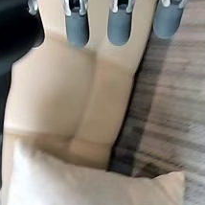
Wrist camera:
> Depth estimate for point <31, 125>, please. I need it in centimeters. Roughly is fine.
About 54 cm.
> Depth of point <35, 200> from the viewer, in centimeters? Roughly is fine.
Approximately 48 cm.
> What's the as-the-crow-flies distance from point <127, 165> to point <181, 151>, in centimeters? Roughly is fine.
Roughly 15 cm.
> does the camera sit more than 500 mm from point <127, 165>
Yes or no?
Yes
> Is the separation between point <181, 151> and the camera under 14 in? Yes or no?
No
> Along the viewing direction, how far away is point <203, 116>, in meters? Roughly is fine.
The camera is 0.73 m from point <203, 116>.
